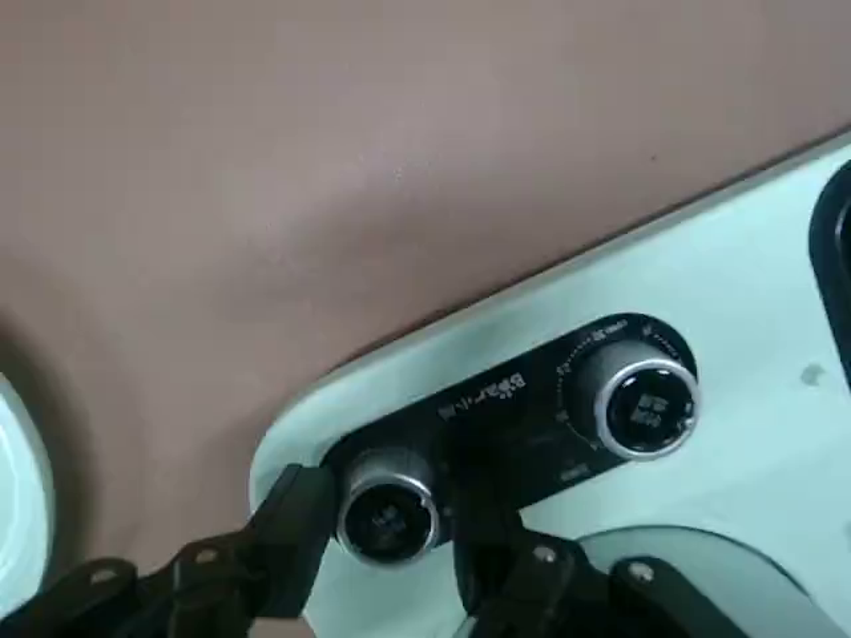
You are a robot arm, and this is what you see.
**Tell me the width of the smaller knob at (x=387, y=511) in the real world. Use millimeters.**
27 mm

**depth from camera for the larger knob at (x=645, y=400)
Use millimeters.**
142 mm

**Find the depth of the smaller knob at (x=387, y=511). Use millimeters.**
144 mm

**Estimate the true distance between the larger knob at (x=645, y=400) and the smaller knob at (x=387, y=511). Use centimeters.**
7.8 cm

